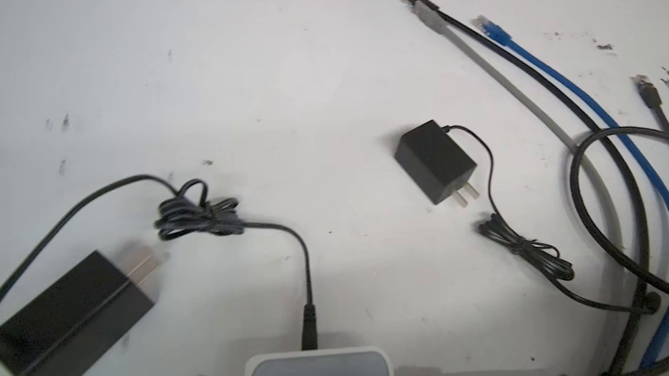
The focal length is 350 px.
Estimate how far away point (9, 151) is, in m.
0.221
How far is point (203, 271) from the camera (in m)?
0.204
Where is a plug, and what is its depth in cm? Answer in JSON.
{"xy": [59, 333], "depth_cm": 14.6}
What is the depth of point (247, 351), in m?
0.186
